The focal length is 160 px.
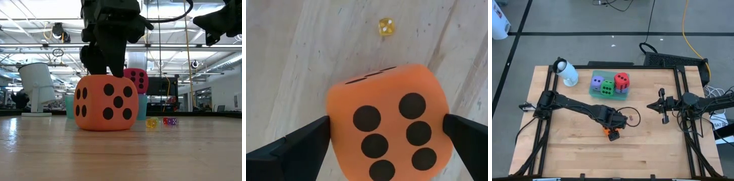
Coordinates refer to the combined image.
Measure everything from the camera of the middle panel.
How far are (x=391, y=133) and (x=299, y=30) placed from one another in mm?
115

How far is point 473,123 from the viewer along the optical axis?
88 millimetres

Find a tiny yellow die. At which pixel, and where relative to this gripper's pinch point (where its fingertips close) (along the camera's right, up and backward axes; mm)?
[386,26], offset (3, 77, -36)

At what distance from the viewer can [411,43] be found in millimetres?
149

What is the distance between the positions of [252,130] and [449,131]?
0.175 meters

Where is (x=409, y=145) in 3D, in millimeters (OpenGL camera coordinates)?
(27, -35, -103)

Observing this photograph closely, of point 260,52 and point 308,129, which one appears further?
point 260,52

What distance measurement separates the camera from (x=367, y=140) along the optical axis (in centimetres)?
10.1

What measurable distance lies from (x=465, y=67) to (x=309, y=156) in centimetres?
15.6

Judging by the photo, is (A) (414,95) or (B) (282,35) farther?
(B) (282,35)

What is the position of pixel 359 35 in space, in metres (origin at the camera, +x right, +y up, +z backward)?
(-0.007, 0.049, -0.146)

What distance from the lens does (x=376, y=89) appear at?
10.1cm

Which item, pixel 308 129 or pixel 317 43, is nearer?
pixel 308 129

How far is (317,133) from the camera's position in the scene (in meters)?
0.087

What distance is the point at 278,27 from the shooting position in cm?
14.2

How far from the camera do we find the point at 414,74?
103mm

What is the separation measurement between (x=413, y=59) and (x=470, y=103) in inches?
3.10

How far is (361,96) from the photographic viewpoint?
10.0cm
